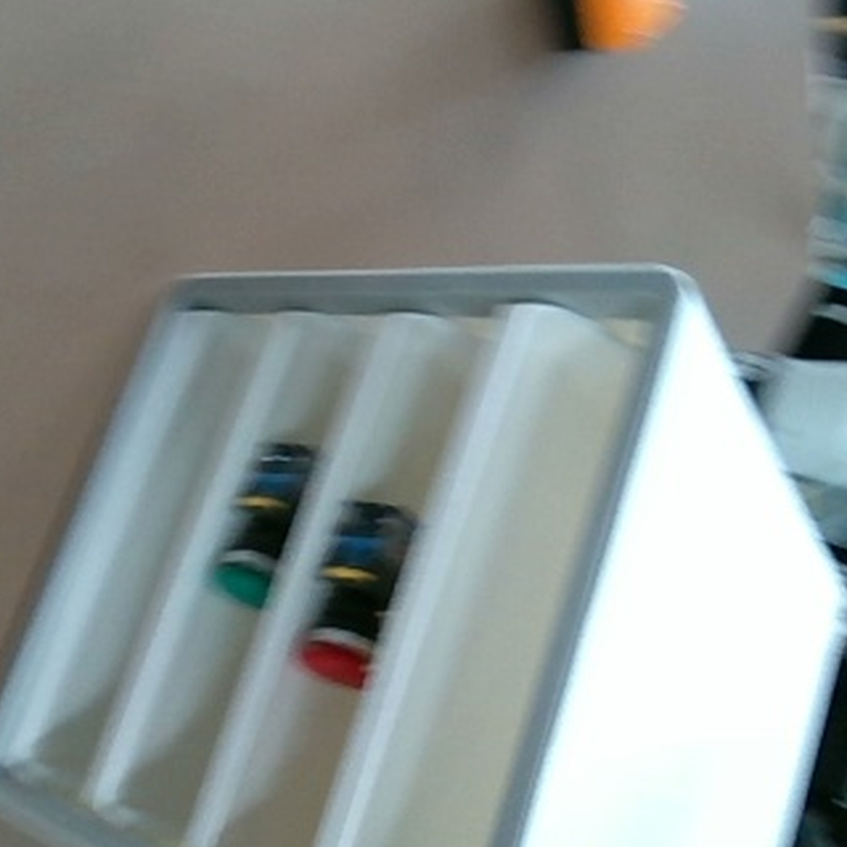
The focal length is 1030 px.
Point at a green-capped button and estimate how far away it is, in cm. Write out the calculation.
Pixel: (255, 541)
Edges: (234, 599), (290, 442)
Apparent span = sqrt((290 - 234)^2 + (599 - 442)^2) = 167 px
Actual span ≈ 8.1 cm
Distance from the camera = focal length * actual span / apparent span = 1030 * 8.1 / 167 = 50.0 cm
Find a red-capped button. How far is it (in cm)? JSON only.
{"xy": [348, 612], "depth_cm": 44.0}
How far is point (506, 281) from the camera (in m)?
0.42
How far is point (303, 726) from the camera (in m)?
0.44
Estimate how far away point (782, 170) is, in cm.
132.0
